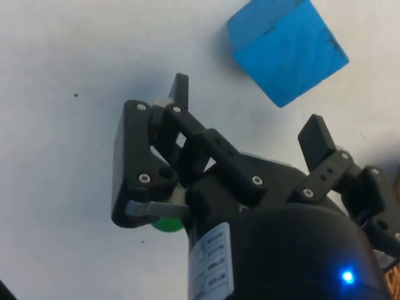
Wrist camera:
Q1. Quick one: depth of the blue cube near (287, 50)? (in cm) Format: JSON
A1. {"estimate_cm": 21.2}

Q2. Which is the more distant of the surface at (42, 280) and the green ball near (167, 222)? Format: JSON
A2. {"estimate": "surface at (42, 280)"}

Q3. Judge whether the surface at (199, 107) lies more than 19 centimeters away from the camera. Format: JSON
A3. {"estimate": true}

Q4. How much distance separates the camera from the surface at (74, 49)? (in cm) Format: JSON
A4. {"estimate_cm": 26.4}

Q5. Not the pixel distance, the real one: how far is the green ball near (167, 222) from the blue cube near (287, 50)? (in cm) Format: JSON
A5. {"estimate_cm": 17.8}

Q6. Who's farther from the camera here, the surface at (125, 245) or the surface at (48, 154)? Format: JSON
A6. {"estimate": "surface at (125, 245)"}

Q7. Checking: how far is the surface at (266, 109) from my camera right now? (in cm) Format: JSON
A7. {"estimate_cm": 30.0}

